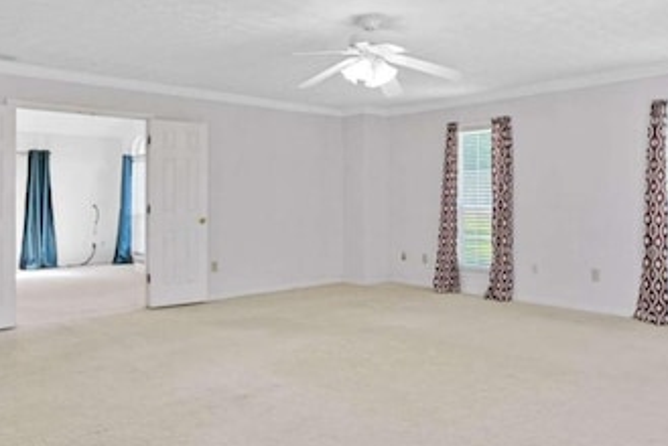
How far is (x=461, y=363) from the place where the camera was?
4.47 meters

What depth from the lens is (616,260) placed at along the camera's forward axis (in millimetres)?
6056

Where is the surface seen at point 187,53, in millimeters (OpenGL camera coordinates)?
(-1227, 1463, -5494)

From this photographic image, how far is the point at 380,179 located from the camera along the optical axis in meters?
8.66

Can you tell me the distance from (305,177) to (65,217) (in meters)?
5.40

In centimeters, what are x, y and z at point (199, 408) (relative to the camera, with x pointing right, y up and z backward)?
(-73, -104, -371)

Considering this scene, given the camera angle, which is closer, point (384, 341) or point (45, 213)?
point (384, 341)

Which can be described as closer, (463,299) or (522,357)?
(522,357)

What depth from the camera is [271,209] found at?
8054 mm

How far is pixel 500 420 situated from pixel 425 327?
2.41 meters

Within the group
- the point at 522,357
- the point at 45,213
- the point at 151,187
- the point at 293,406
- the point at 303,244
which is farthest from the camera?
the point at 45,213

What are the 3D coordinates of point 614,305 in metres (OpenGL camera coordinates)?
(2.83, -0.83, -6.11)

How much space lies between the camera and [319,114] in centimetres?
844

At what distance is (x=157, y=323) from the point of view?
6.27 metres

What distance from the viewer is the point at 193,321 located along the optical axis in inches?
249

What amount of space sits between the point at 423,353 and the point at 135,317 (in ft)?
10.5

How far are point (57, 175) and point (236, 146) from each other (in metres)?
5.26

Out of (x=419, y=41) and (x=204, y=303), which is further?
(x=204, y=303)

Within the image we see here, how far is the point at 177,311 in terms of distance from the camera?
6.91 m

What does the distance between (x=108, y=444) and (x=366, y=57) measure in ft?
9.24

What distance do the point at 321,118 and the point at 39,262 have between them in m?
5.73

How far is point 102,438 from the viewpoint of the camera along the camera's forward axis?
332cm

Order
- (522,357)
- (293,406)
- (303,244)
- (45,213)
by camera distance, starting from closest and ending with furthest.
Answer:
(293,406)
(522,357)
(303,244)
(45,213)
